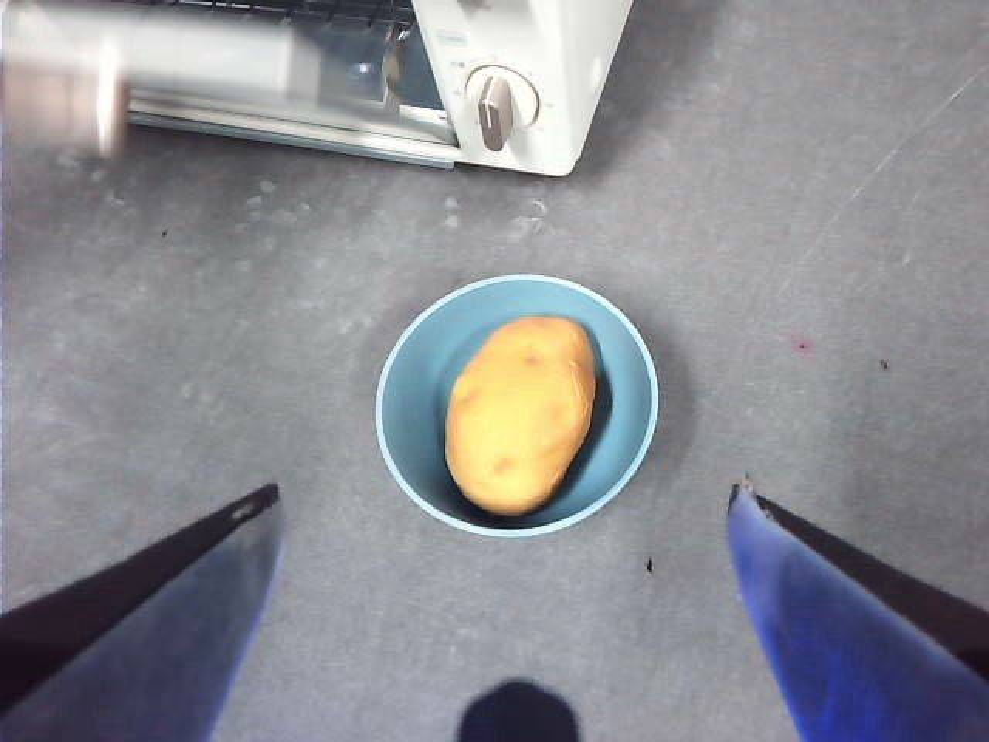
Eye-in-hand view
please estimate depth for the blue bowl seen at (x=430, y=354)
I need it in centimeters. roughly 32.9 cm
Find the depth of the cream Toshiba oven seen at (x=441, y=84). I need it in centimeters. roughly 34.1 cm
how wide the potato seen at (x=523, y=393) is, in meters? roughly 0.062 m
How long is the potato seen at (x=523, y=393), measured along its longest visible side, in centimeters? roughly 9.1 cm
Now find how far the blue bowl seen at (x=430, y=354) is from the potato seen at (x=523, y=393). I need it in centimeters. roughly 5.9 cm
